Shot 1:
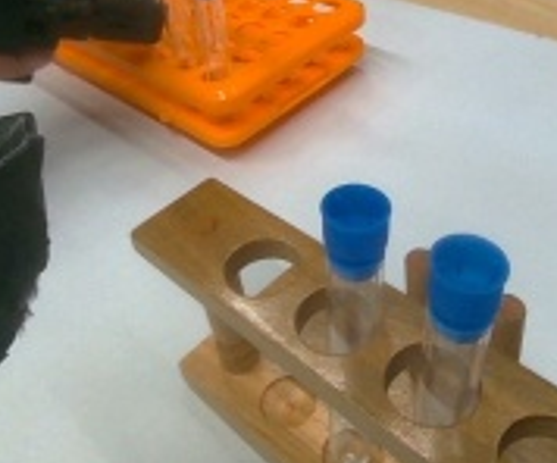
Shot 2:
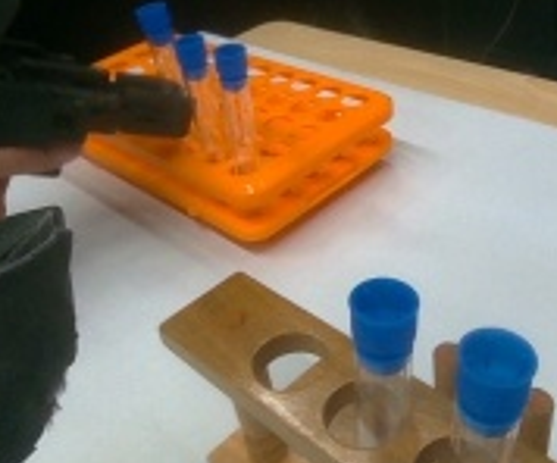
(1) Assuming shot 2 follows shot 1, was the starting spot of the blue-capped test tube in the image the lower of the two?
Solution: No
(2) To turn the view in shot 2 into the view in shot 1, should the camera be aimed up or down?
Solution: Down
